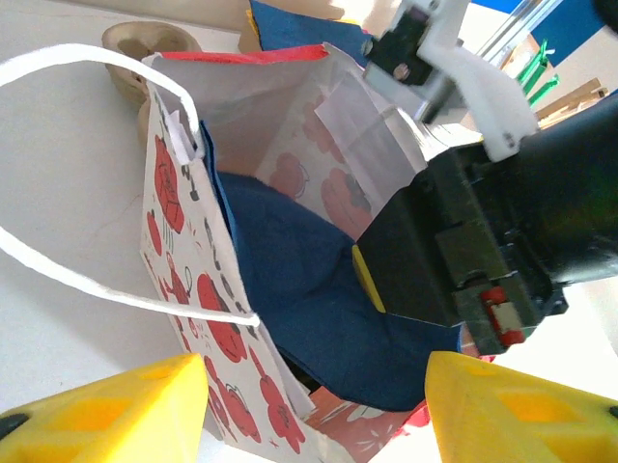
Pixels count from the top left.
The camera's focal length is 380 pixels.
Question: Pixel [481, 449] and pixel [603, 262]: which one is nearer to the camera?
Answer: pixel [481, 449]

